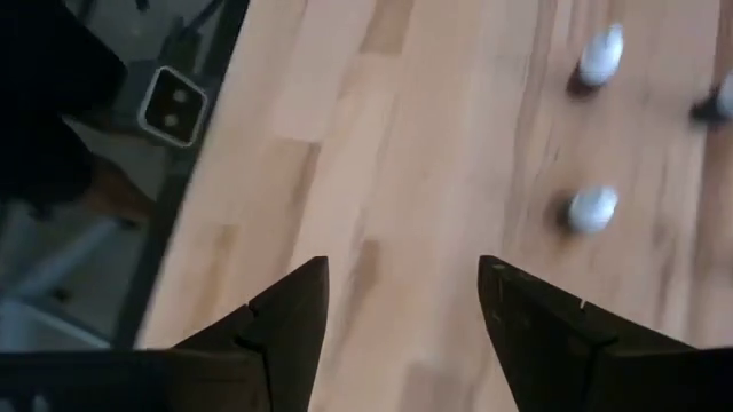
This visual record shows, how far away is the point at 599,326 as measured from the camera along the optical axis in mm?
65

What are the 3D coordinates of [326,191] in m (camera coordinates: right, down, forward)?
(-0.032, -0.011, 0.256)

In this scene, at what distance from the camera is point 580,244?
8.25 inches

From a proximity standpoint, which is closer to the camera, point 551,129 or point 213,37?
point 551,129

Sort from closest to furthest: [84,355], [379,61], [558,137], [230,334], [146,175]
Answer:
[84,355], [230,334], [558,137], [379,61], [146,175]

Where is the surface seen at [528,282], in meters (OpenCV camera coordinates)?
(0.036, 0.017, 0.086)

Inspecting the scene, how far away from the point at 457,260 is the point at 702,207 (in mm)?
134

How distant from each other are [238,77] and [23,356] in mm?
283

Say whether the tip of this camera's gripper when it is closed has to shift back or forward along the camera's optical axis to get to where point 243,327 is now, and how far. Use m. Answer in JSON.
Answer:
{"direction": "back", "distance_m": 0.044}

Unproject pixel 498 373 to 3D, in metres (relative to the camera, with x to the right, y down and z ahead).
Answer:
(0.071, 0.094, 0.211)

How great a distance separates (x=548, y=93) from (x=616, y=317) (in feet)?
0.64

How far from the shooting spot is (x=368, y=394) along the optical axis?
0.23m

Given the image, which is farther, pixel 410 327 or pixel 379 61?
pixel 379 61

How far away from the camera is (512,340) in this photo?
85 millimetres

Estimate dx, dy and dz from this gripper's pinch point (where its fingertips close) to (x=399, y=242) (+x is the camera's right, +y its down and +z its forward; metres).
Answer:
(0.005, 0.003, 0.130)

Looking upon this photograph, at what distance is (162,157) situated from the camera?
0.28 meters

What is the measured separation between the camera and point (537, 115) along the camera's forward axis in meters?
0.23

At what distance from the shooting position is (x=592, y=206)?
0.18 m

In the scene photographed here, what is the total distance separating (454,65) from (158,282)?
261 mm

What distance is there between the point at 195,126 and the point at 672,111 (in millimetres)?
307

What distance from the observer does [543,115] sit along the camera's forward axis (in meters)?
0.23

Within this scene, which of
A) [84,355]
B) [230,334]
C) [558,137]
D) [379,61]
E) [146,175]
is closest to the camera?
[84,355]

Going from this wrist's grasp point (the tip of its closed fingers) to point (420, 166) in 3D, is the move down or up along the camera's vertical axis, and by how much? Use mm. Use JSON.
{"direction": "up", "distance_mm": 46}

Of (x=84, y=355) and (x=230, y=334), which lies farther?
(x=230, y=334)

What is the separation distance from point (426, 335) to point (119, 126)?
0.23 m

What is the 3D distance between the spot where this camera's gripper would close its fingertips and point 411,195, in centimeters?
13.6

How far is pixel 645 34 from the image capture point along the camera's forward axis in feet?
0.73
